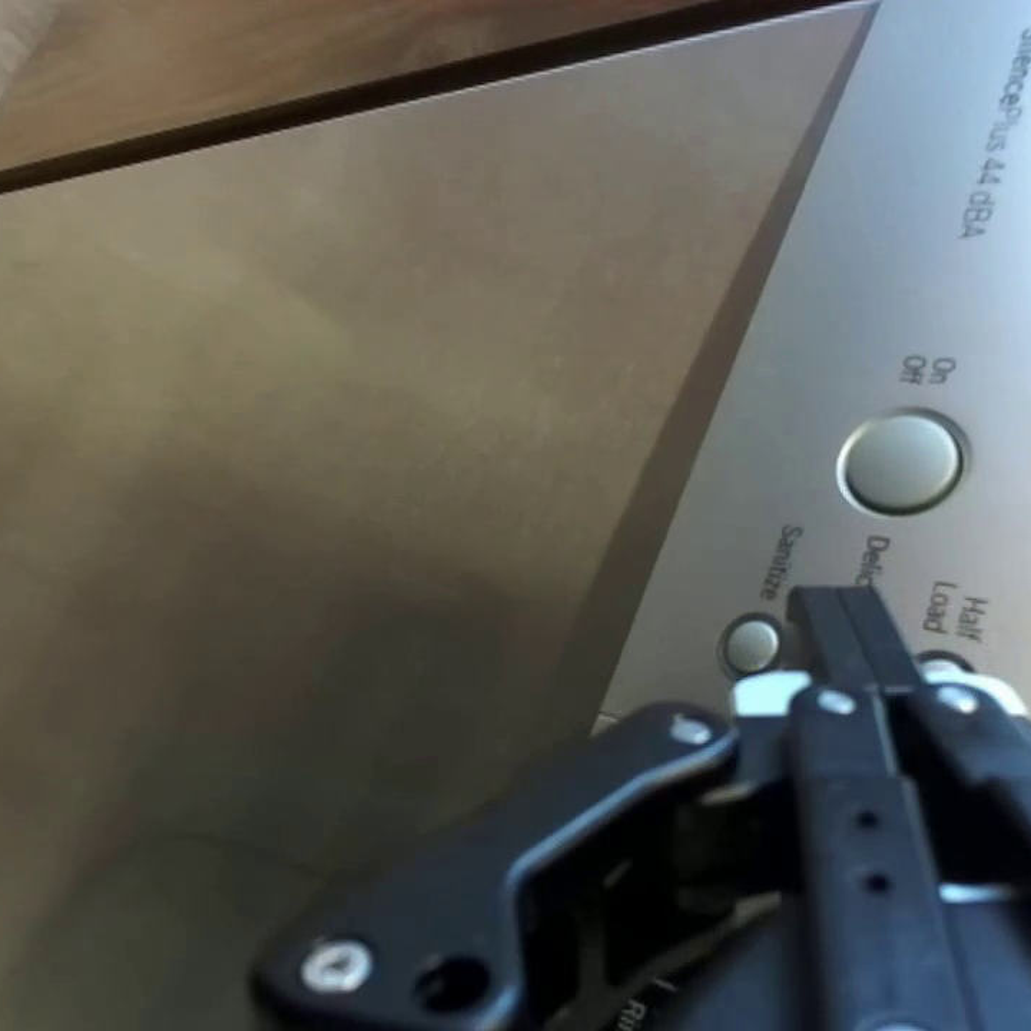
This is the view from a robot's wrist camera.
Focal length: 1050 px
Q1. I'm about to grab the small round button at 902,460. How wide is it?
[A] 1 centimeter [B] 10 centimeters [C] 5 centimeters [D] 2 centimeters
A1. D

